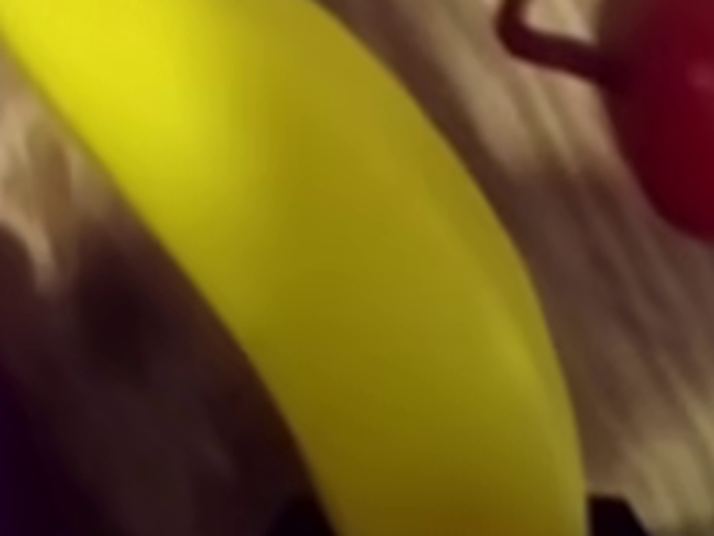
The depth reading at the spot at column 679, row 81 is 135 mm.
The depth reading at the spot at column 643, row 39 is 139 mm.
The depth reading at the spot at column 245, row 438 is 178 mm.
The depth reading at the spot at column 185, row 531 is 180 mm.
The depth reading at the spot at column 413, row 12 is 163 mm.
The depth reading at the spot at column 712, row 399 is 182 mm.
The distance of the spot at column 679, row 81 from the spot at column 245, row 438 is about 92 mm.
